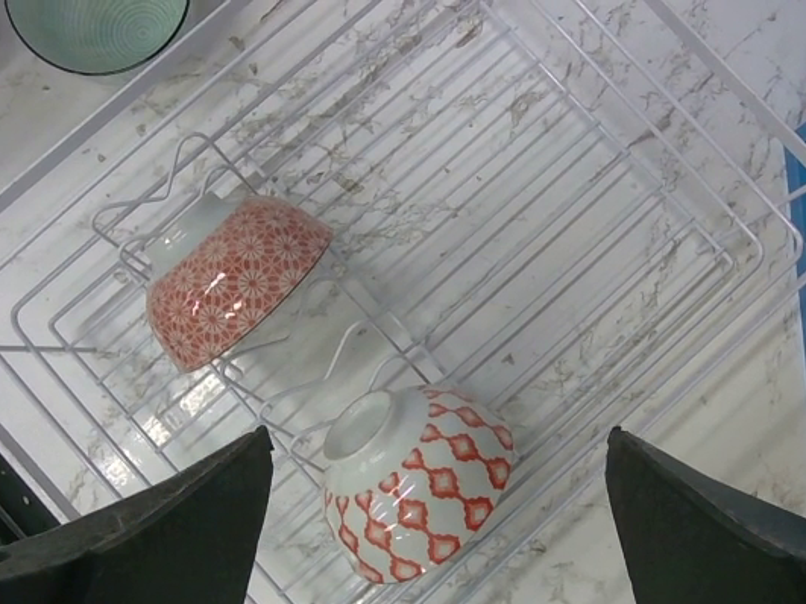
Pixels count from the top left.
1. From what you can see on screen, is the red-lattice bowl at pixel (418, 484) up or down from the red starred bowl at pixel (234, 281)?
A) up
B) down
B) down
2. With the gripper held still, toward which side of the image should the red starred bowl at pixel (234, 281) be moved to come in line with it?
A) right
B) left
A) right
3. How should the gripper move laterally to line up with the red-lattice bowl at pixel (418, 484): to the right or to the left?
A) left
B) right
A) left
